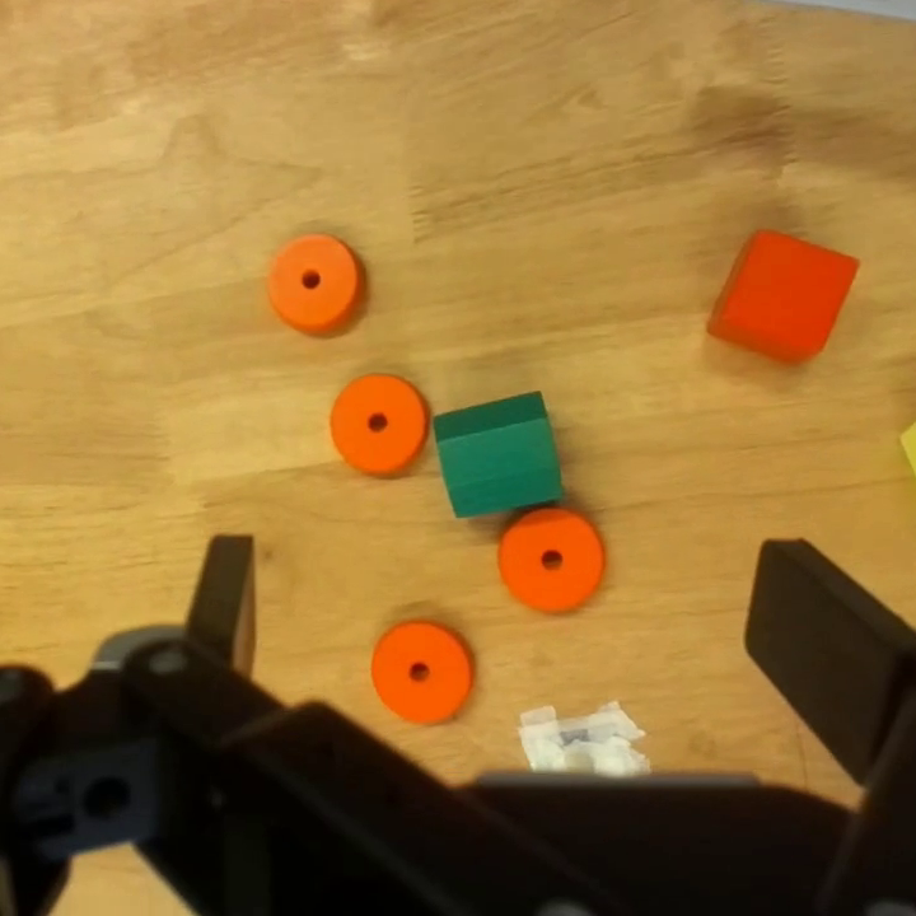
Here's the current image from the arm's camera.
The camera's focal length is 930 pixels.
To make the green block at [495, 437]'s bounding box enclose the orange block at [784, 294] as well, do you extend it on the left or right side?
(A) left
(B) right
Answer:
B
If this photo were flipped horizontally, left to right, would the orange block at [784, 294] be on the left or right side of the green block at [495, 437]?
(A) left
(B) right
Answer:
A
